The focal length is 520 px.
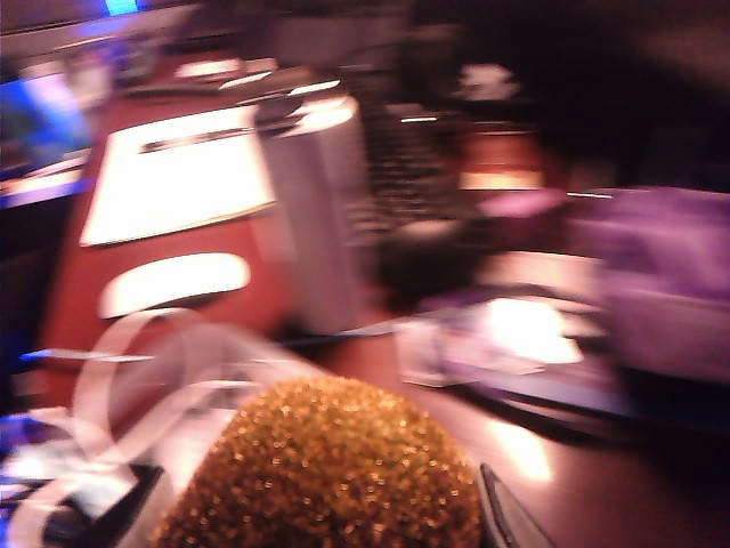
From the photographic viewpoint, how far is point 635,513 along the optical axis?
292mm

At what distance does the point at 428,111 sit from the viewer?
658mm

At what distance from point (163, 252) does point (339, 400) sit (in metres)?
0.482

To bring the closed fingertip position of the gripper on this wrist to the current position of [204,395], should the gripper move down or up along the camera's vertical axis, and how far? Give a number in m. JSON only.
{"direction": "down", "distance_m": 0.034}

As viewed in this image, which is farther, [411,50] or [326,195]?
[411,50]

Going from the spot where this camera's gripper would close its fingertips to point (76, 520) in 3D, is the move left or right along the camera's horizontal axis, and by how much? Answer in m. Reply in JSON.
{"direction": "left", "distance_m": 0.129}

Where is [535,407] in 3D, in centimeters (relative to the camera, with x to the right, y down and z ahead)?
(11.0, 9.0, 34.8)

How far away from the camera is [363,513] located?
85 millimetres

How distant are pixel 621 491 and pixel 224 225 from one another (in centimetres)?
44.0

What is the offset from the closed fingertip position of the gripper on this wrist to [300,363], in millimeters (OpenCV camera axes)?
(-46, 34, 308)

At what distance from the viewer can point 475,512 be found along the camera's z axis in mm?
91

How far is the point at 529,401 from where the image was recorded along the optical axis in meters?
0.351

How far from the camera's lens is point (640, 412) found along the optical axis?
1.101 ft

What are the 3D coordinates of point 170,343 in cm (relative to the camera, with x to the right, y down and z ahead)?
(-16.7, 5.9, 43.3)

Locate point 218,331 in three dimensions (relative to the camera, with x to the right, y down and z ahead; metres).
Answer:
(-0.130, 0.050, 0.442)

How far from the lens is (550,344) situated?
37.9 centimetres

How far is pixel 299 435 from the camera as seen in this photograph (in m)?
0.092

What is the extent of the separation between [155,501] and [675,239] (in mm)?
342

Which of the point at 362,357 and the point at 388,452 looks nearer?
the point at 388,452

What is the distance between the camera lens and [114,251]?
542 mm

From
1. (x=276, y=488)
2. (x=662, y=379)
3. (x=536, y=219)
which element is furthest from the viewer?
(x=536, y=219)

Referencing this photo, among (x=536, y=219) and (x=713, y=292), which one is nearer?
(x=713, y=292)

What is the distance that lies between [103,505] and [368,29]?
768 mm

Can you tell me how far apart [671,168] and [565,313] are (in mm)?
219

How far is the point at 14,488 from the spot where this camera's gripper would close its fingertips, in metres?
0.233

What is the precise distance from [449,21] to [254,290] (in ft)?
1.432

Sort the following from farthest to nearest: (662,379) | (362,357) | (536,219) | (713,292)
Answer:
(536,219), (362,357), (662,379), (713,292)
